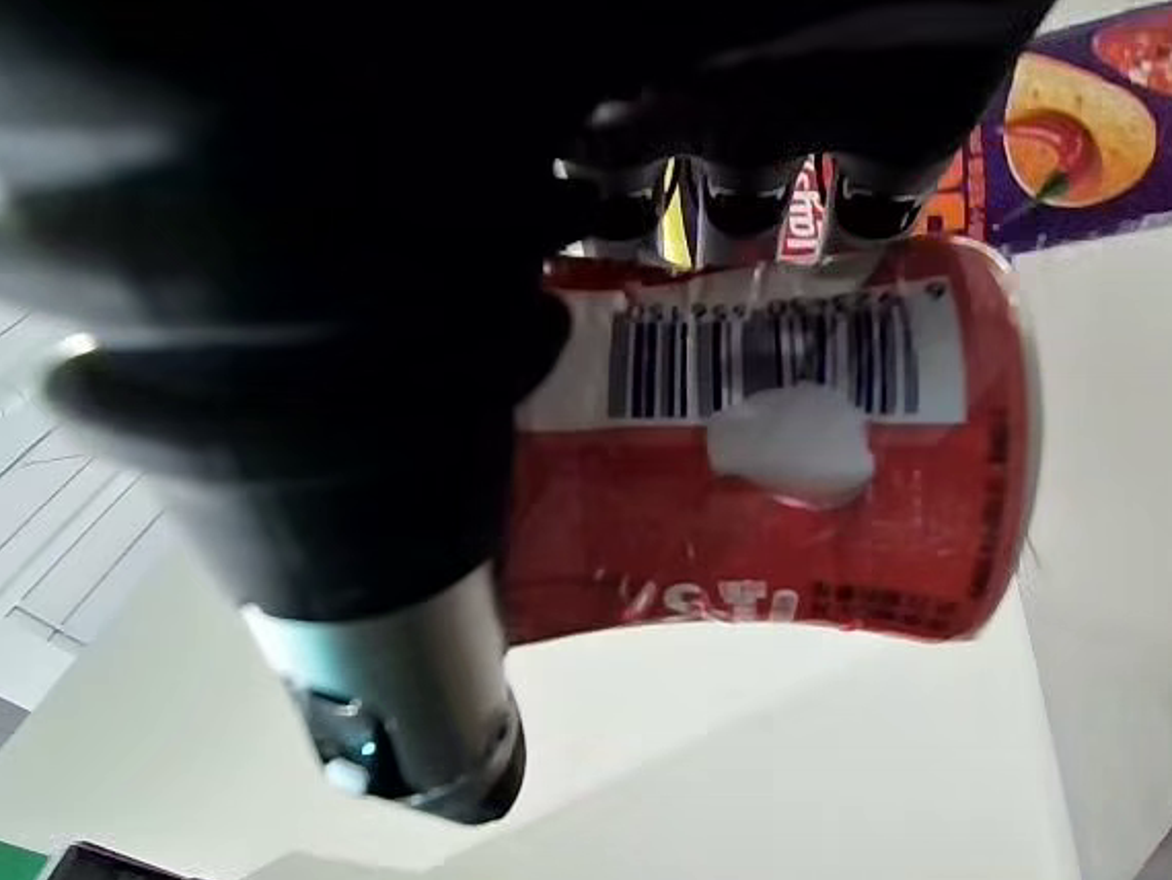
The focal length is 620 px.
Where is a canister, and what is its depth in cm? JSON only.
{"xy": [786, 461], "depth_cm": 9.1}
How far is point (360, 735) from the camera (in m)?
0.078
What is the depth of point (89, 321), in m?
0.049
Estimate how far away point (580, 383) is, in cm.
9.5
